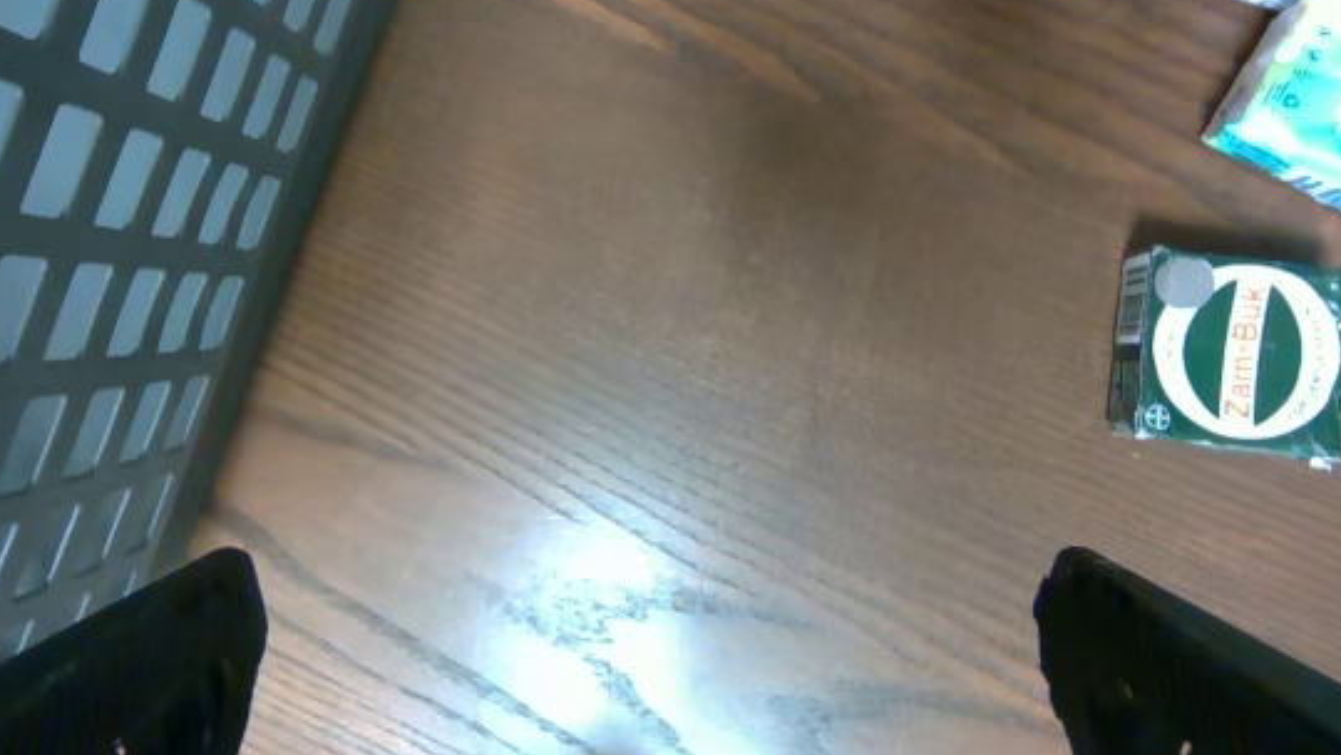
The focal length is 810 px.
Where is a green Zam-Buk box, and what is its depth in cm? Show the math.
Pixel: (1235, 326)
Edges: (1223, 449), (1245, 259)
Size in the image = √((1245 - 1223)² + (449 - 259)²) = 191 px
Actual size ≈ 6.1 cm
Distance from the camera = focal length × actual size / size in the image = 810 × 6.1 / 191 = 25.9 cm
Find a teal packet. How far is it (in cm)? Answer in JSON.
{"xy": [1322, 120], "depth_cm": 25.3}
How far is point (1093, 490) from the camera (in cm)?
28.2
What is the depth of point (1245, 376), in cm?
25.5
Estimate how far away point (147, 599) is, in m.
0.08
